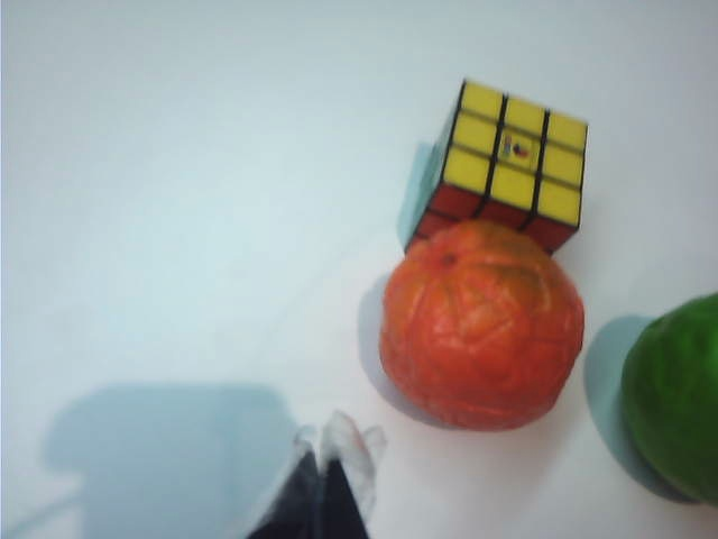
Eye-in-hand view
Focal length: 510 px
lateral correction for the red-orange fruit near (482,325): right
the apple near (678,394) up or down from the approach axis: down
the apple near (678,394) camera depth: 0.18 m
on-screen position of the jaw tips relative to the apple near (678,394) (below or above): below
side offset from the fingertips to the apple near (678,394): right: 0.12 m
